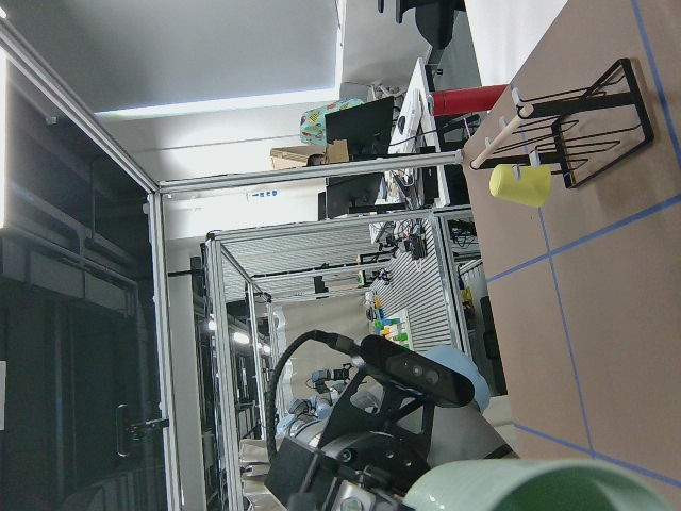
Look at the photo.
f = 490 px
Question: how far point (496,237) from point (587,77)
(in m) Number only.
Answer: 0.552

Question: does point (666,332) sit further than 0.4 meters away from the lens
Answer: Yes

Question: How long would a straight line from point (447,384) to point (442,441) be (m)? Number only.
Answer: 0.084

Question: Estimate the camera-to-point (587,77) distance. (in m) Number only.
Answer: 0.823

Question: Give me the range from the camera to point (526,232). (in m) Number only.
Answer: 1.133

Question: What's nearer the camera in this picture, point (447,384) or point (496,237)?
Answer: point (447,384)

